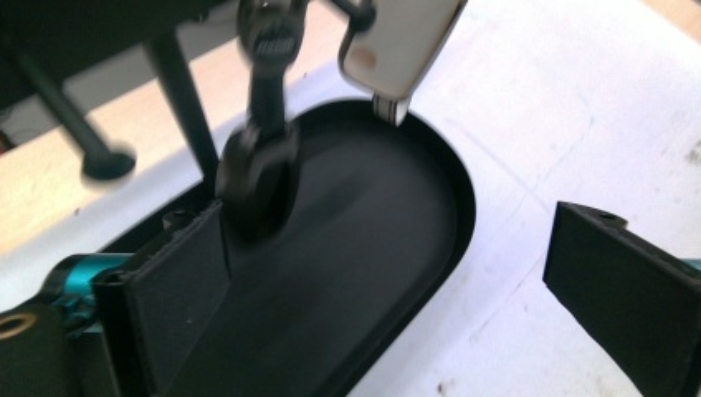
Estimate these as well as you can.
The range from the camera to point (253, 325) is 22.9 centimeters.
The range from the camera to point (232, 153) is 15.3 centimeters.
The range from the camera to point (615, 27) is 40.2 centimeters.
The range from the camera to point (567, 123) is 33.6 centimeters.
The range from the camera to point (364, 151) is 28.8 centimeters.
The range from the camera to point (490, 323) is 25.2 centimeters.
